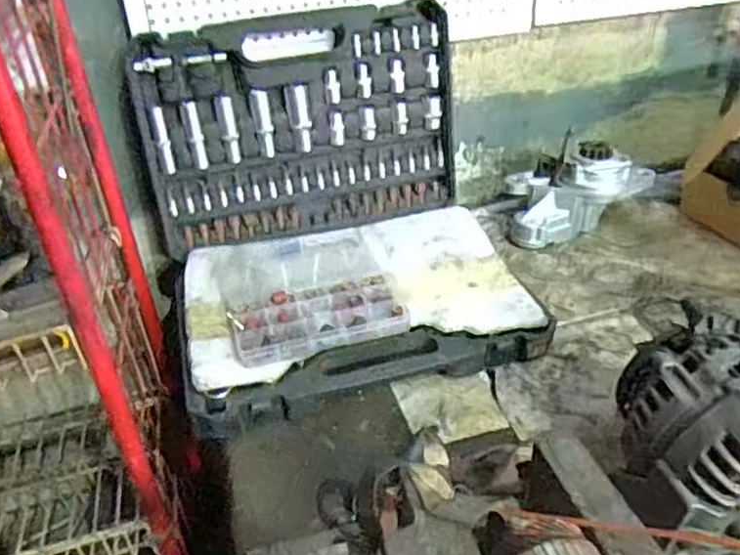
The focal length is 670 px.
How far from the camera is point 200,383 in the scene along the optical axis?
0.62 m

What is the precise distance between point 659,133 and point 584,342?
1.702 feet

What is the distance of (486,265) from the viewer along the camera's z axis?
0.76m

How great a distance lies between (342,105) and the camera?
0.82 metres

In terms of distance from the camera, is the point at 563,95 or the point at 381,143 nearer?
the point at 381,143

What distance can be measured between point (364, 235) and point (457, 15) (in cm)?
30.4

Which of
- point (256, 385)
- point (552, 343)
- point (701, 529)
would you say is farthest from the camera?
point (552, 343)

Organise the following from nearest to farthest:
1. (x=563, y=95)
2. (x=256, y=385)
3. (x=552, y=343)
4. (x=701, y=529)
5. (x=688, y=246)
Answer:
(x=701, y=529)
(x=256, y=385)
(x=552, y=343)
(x=688, y=246)
(x=563, y=95)

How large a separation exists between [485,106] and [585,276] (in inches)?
11.59

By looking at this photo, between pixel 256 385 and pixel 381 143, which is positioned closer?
pixel 256 385

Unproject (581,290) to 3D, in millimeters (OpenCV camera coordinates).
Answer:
(254, 16, 805)

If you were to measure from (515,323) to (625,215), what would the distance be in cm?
37.6

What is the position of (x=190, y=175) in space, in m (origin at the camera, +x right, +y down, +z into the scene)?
(-0.218, -0.124, 0.805)

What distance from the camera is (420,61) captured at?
0.83m

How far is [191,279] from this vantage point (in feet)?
2.50

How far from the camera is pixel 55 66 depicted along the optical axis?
692mm

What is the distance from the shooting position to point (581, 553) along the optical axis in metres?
0.40

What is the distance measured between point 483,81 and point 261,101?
328 millimetres

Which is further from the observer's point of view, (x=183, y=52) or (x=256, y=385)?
(x=183, y=52)

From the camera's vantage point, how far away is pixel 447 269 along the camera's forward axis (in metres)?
0.76

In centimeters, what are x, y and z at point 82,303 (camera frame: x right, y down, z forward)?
(-24.8, 2.2, 57.3)

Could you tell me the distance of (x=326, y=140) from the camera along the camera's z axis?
2.744 ft

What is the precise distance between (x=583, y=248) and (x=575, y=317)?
16.1cm
